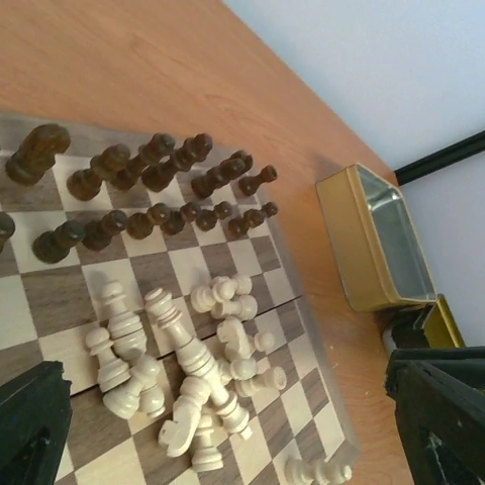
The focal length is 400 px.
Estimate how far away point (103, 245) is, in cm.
20.7
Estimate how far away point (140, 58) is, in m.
0.34
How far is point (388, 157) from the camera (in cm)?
86.7
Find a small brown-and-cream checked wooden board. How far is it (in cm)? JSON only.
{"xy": [16, 312], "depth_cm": 16.9}
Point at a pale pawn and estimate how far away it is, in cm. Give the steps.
Pixel: (113, 373)
Edge pixels: (96, 328), (117, 385)
Apparent span = √((117 - 96)² + (385 - 328)²) = 61 px
True span ≈ 2.8 cm
Depth = focal length × true span / apparent span = 400 × 2.8 / 61 = 18.4 cm
